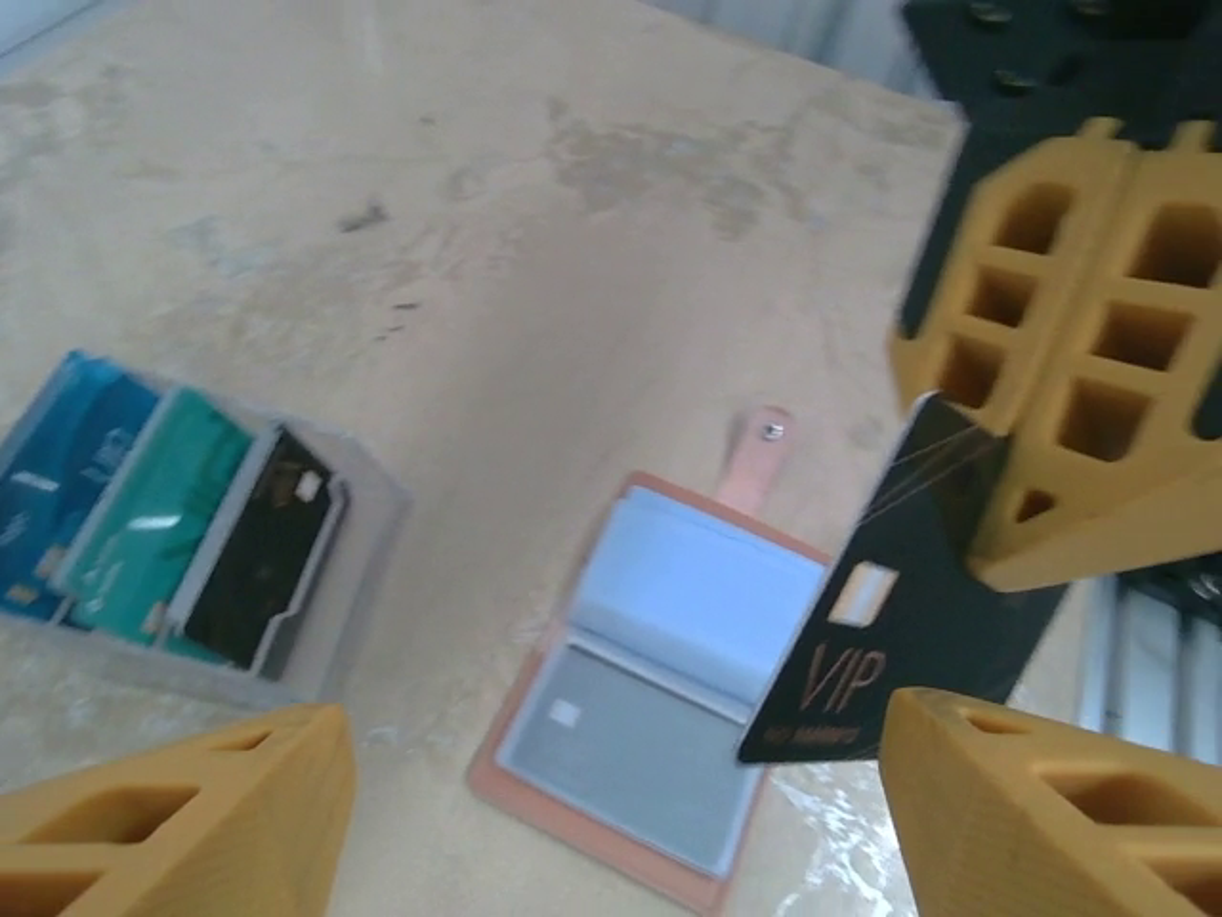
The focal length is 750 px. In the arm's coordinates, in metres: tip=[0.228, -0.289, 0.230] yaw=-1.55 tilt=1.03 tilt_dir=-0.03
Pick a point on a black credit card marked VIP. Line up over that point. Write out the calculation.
Black credit card marked VIP: at (888, 614)
Where the gripper would land: (558, 863)
Gap right in the image ≈ 0.039 m
Gap up in the image ≈ 0.016 m
Image right, in the arm's axes = (cos(yaw), sin(yaw)) = (cos(-1.55), sin(-1.55)) = (0.021, -1.000)
Image up, in the arm's axes = (-sin(yaw), cos(yaw)) = (1.000, 0.021)
Move = gap right · image right + gap up · image up = 0.039 · (0.021, -1.000) + 0.016 · (1.000, 0.021) = (0.017, -0.039) m
Target = tip + move = (0.228, -0.289) + (0.017, -0.039) = (0.245, -0.328) m
Distance to move = √(0.017² + (-0.039)²) = 0.043 m
Lined up before moving (within 0.02 m)? 0.043 ≥ 0.02, so no
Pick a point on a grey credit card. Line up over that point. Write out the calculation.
Grey credit card: at (623, 744)
Where the gripper would land: (558, 863)
Gap right in the image ≈ 0.023 m
Gap up in the image ≈ 0.042 m
Image right, in the arm's axes = (cos(yaw), sin(yaw)) = (cos(-1.55), sin(-1.55)) = (0.021, -1.000)
Image up, in the arm's axes = (-sin(yaw), cos(yaw)) = (1.000, 0.021)
Move = gap right · image right + gap up · image up = 0.023 · (0.021, -1.000) + 0.042 · (1.000, 0.021) = (0.042, -0.022) m
Target = tip + move = (0.228, -0.289) + (0.042, -0.022) = (0.270, -0.311) m
Distance to move = √(0.042² + (-0.022)²) = 0.047 m
Lined up before moving (within 0.02 m)? 0.047 ≥ 0.02, so no
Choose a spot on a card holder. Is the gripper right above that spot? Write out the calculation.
Card holder: at (573, 810)
Where the gripper would land: (558, 863)
Gap right in the image ≈ 0.004 m
Gap up in the image ≈ 0.018 m
Image right, in the arm's axes = (cos(yaw), sin(yaw)) = (cos(-1.55), sin(-1.55)) = (0.021, -1.000)
Image up, in the arm's axes = (-sin(yaw), cos(yaw)) = (1.000, 0.021)
Move = gap right · image right + gap up · image up = 0.004 · (0.021, -1.000) + 0.018 · (1.000, 0.021) = (0.018, -0.004) m
Target = tip + move = (0.228, -0.289) + (0.018, -0.004) = (0.246, -0.293) m
Distance to move = √(0.018² + (-0.004)²) = 0.018 m
Lined up (within 0.02 m)? 0.018 < 0.02, so yes
